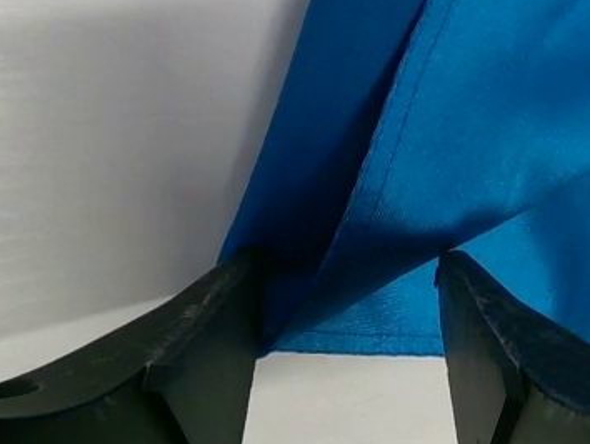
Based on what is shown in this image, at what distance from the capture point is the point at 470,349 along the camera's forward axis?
9.7 centimetres

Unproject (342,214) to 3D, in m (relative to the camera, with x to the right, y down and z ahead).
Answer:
(0.011, -0.002, 0.150)

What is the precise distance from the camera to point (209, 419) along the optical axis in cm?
10.4

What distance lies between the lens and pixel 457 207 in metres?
0.152

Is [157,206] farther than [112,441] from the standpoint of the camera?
Yes

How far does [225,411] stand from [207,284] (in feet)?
0.073

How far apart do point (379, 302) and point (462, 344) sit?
0.062 metres

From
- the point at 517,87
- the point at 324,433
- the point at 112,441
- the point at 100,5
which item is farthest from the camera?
the point at 324,433

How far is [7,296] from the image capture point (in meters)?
0.144

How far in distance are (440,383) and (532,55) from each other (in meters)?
0.105

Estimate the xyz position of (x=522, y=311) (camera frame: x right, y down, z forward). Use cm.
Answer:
(3.5, 1.4, 9.9)

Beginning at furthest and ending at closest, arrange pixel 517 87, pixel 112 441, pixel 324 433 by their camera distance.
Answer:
pixel 324 433 > pixel 517 87 > pixel 112 441

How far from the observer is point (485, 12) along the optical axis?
12.9 cm

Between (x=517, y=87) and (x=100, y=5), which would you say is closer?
(x=100, y=5)

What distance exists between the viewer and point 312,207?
0.486ft

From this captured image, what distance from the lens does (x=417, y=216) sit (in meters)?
0.151

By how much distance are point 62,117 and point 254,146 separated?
3.7 cm

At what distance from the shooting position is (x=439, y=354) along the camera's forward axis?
184 millimetres

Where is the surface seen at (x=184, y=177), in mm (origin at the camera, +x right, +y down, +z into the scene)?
(-22, -9, 138)

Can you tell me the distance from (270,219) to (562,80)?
7.2cm

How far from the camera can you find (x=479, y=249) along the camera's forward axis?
0.540 ft

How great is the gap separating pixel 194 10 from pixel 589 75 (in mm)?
87
